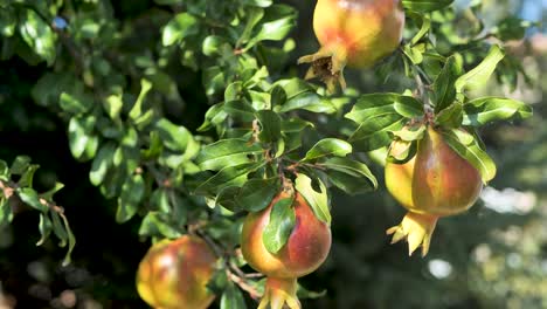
- Width across the pomegranate calyx located at (415,231), please.
- roughly 35 mm
- Tell me how long the green leaf located at (493,110) is, end to end.
- roughly 51 mm
- Tell me the distance from the viewpoint to the pomegranate calyx located at (415,231).
- roughly 925 mm
- How far off is the green leaf located at (493,110) from whoever took this picture?
- roughly 913 mm
- Not the length, the width: how wide is the green leaf located at (493,110)?
- roughly 18 mm
